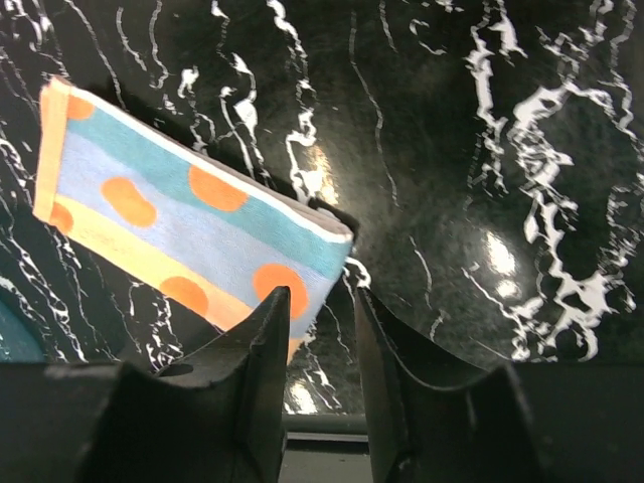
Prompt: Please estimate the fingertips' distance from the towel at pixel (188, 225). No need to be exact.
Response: 18 cm

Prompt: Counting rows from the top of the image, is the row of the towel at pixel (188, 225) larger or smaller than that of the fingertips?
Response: smaller

